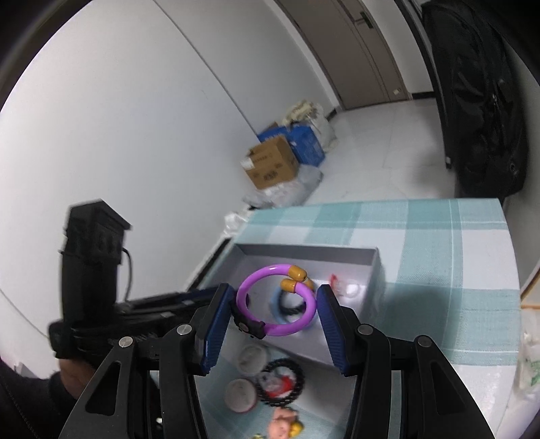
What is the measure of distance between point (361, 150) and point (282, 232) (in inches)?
47.87

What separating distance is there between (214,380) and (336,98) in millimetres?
2629

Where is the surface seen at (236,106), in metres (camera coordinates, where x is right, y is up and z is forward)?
(-0.260, 0.834, 1.149)

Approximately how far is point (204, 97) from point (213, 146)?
12.76 inches

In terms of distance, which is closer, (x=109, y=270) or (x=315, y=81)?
(x=109, y=270)

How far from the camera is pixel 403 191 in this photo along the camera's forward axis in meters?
0.81

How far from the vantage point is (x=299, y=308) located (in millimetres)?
215

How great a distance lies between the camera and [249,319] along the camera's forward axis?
0.365 feet

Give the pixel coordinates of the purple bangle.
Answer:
(275,301)

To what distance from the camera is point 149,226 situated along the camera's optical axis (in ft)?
2.84

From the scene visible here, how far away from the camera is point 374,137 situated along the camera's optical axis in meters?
1.29

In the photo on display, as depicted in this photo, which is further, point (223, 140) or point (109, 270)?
point (223, 140)

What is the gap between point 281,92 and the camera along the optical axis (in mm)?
1447

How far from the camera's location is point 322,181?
1213 millimetres

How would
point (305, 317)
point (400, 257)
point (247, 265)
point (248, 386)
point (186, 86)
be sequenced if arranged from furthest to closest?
point (186, 86) > point (247, 265) > point (400, 257) > point (248, 386) > point (305, 317)

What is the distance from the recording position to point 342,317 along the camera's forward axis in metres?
0.08

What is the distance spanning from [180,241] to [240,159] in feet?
2.01

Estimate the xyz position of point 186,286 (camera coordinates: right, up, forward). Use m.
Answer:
(-0.481, -0.277, 1.028)

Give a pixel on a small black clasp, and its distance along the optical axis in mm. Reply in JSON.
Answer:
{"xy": [251, 326], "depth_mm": 109}
